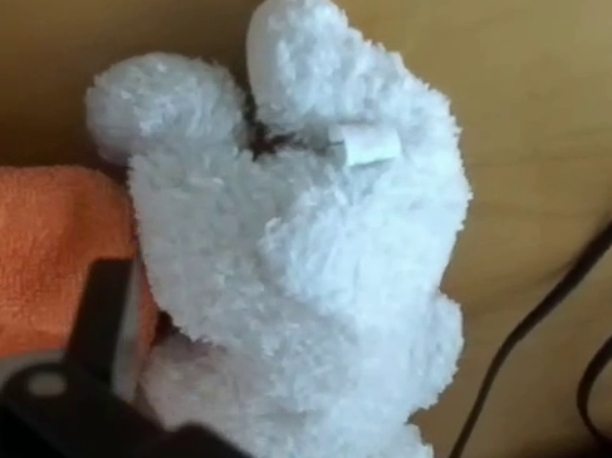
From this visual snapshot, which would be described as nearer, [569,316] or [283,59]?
[283,59]

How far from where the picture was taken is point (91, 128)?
0.264 metres

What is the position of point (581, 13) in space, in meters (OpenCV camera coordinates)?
(0.078, -0.063, 0.274)

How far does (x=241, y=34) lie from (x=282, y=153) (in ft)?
0.165

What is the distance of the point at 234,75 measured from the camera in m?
0.279

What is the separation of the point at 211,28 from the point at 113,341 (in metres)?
0.163

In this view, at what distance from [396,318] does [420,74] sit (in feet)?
0.261

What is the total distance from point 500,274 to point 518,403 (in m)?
0.060

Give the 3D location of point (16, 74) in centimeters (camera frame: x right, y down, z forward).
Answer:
(-9.0, -4.8, 27.7)

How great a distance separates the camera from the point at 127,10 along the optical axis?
10.54 inches

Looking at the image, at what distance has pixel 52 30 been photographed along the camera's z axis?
27.0 cm

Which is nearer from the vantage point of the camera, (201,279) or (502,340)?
(201,279)

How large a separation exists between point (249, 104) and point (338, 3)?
4.1cm

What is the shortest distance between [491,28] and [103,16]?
0.114m

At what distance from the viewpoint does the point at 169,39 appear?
0.895 ft

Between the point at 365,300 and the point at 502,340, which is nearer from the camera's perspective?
the point at 365,300

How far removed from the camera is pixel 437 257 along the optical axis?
10.08 inches

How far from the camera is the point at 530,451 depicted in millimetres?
367

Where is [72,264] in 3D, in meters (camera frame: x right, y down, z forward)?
(-0.066, 0.010, 0.253)

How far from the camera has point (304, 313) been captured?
0.232m

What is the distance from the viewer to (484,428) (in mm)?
359
